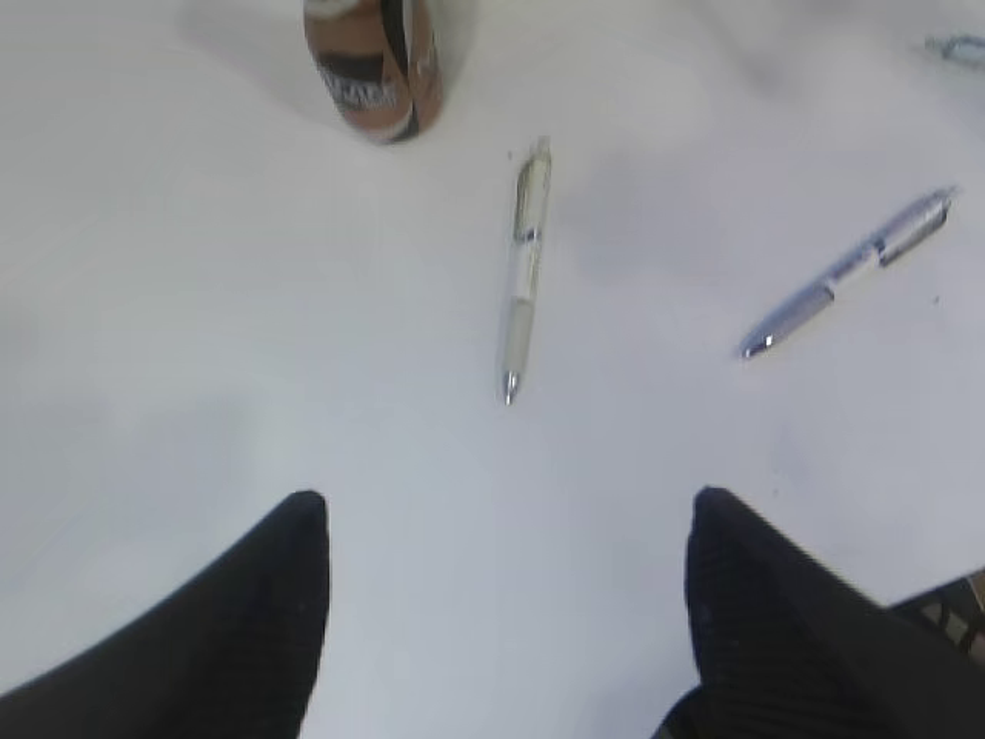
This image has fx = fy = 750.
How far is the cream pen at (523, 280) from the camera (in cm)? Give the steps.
Actual size ≈ 14.4 cm
Edge pixels: (511, 404), (537, 141)
Size in pixels = sqrt((537 - 511)^2 + (404 - 141)^2) = 264 px
Distance = focal length * actual size / size in pixels = 750 * 14.4 / 264 = 40.9 cm
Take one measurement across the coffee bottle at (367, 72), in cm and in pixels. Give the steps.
Actual size ≈ 6.1 cm
Edge pixels: (319, 72), (440, 72)
Size in pixels = 440 - 319 = 121 px
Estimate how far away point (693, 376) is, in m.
0.38
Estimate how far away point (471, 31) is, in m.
0.42
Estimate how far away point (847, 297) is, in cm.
39.0
